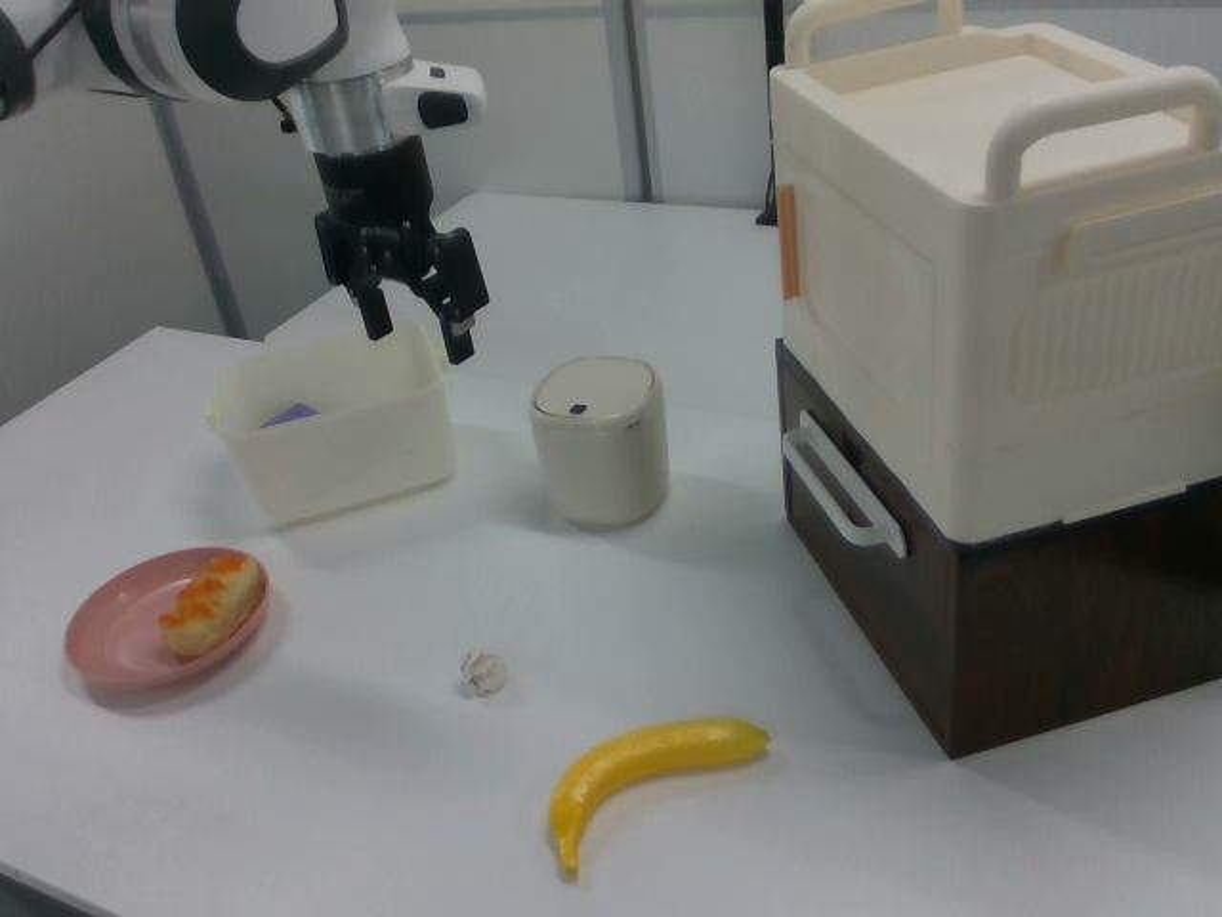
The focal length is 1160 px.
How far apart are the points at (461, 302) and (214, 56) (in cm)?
23.3
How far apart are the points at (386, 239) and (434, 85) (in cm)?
12.2
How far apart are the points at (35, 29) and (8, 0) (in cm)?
1.9
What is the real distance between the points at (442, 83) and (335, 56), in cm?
7.2
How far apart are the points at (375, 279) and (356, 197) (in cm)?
11.6
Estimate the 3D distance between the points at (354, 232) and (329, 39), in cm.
18.0
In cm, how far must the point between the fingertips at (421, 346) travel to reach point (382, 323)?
4.5
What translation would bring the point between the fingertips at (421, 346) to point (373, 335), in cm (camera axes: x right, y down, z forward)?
-4.0, -1.1, 1.6
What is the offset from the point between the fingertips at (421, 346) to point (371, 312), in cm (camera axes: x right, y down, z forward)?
-4.0, -2.8, 0.9
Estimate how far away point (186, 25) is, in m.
0.647
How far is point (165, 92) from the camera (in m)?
0.710
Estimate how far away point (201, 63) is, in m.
0.659
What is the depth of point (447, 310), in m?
0.835
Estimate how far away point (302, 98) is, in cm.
75.8
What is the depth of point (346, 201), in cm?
80.0
